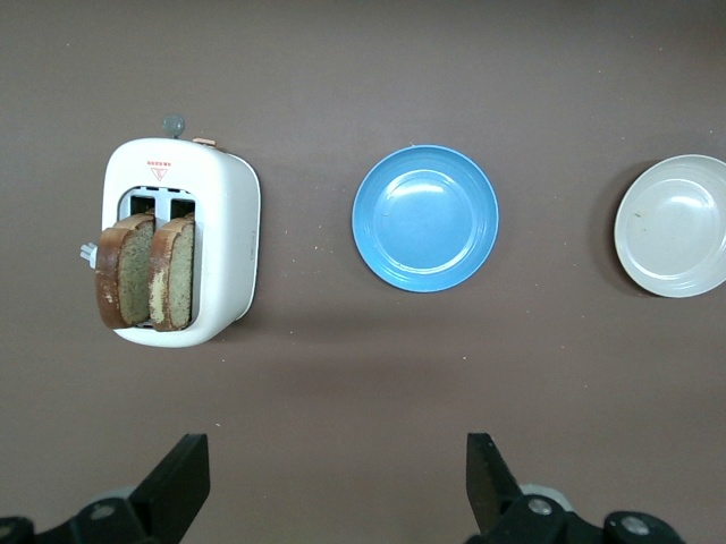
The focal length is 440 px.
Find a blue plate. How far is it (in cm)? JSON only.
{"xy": [424, 218], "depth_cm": 61.1}
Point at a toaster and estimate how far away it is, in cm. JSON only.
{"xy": [227, 227], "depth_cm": 47.0}
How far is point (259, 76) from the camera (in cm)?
58.7
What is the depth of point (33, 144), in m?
0.593
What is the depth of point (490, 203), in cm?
59.3
